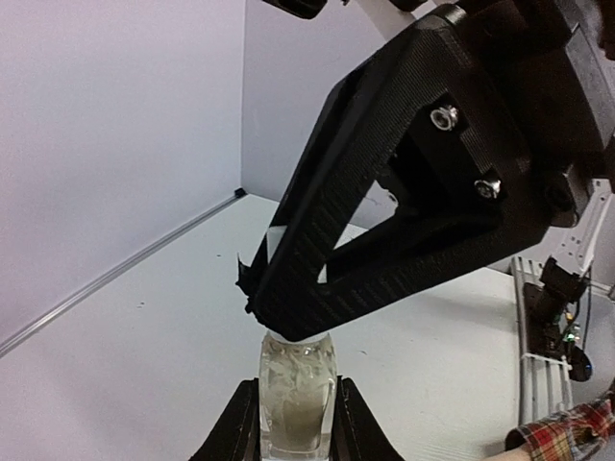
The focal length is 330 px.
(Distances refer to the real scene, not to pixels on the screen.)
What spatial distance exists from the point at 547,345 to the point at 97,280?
824 millimetres

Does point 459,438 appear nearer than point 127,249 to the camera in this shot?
Yes

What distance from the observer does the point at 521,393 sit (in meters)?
0.364

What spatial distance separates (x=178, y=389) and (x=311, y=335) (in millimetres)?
381

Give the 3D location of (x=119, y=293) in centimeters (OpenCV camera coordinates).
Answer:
(-31.8, 12.2, 51.2)

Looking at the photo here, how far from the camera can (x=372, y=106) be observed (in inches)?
2.55

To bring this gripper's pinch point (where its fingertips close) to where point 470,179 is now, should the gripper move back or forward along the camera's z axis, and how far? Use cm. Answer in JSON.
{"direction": "back", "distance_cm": 2.0}

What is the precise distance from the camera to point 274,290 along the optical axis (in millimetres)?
75

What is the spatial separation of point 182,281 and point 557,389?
0.661 metres

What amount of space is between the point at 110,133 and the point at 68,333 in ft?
1.144

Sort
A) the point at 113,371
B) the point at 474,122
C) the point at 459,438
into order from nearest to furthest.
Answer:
the point at 474,122 < the point at 459,438 < the point at 113,371

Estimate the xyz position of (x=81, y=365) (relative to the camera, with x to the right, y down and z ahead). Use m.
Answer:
(-0.315, 0.204, 0.370)

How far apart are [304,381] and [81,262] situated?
595 mm

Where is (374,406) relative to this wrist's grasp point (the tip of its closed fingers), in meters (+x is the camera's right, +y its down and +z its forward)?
(0.096, 0.182, 0.274)

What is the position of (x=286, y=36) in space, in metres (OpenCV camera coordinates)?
(-0.029, -0.442, 0.687)

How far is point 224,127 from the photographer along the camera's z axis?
2.580 feet

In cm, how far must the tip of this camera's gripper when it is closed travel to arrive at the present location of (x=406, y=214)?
6.4

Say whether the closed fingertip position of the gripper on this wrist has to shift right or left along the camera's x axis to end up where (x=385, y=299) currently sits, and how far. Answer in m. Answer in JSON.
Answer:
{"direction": "right", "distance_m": 0.021}

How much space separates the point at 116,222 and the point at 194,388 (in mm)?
366

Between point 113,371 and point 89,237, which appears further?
point 89,237

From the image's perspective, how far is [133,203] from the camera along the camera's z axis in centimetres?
59.9

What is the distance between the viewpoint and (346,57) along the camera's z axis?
64.8cm

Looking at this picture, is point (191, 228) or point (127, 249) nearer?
point (127, 249)

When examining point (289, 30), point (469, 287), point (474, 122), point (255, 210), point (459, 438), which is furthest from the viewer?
point (255, 210)

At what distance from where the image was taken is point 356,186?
2.74 inches

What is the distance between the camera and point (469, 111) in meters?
0.063

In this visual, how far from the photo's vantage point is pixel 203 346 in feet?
1.441
